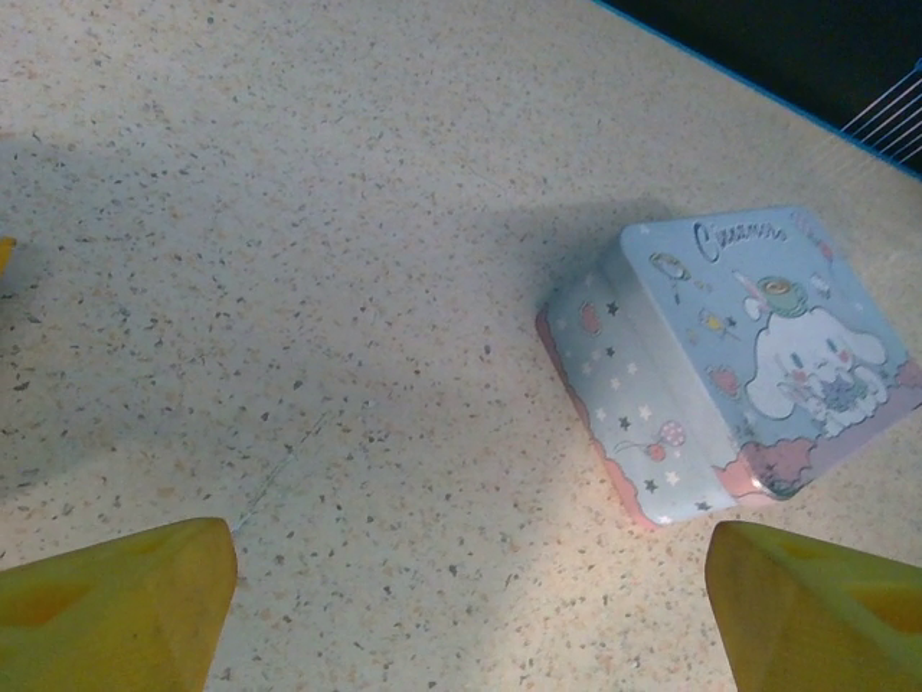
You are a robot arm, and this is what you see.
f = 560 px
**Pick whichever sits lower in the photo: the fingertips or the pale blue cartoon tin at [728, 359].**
The fingertips.

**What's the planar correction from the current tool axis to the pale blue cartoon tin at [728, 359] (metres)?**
Right 0.108 m and down 0.039 m.

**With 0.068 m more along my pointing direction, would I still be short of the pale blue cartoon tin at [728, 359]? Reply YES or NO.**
YES.

